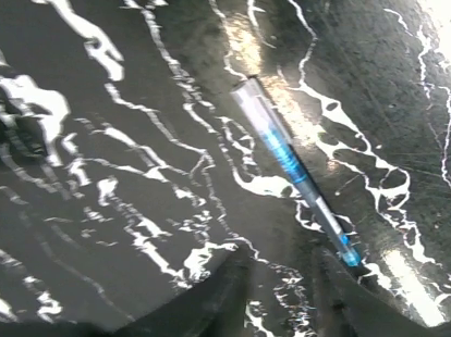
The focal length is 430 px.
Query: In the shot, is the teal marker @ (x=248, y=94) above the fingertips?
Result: yes
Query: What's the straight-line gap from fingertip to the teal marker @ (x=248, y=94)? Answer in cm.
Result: 11.1 cm
